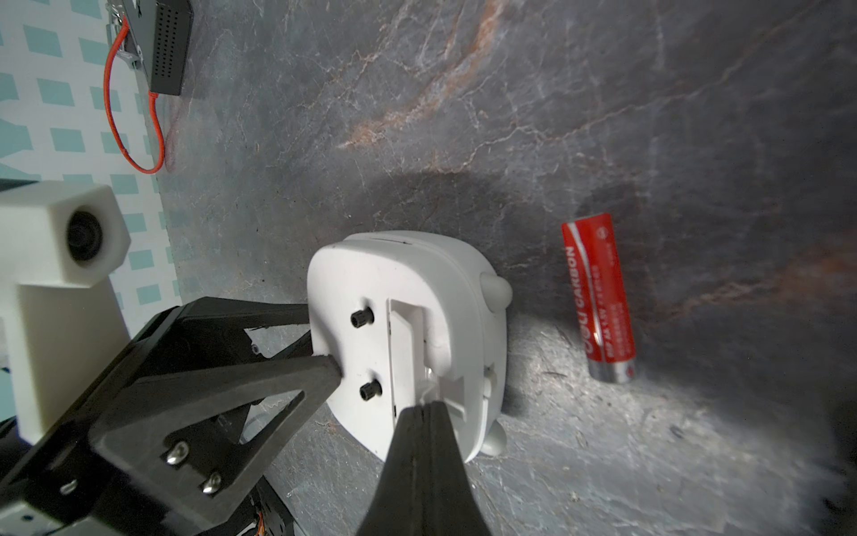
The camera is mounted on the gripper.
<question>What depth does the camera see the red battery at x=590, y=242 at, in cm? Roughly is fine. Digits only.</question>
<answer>9</answer>
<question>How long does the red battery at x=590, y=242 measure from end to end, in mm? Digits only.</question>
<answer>47</answer>
